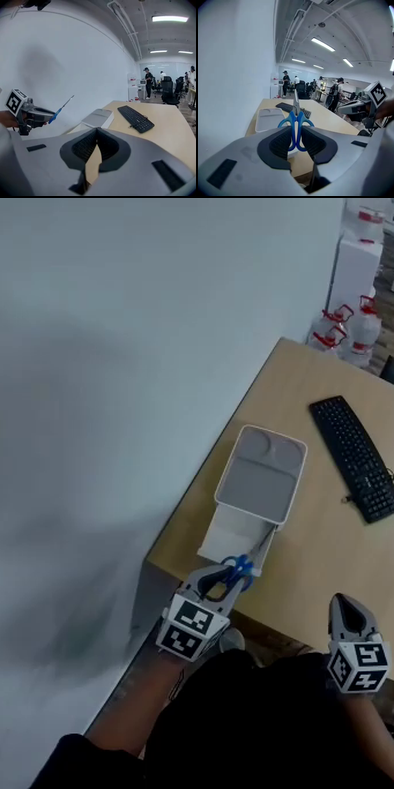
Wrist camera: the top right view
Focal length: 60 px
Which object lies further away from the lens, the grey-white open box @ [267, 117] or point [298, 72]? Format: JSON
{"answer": "point [298, 72]"}
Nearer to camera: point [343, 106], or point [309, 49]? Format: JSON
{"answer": "point [343, 106]"}
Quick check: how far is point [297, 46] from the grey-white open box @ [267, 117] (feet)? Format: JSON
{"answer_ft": 15.7}
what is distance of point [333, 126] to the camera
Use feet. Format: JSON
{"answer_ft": 1.5}
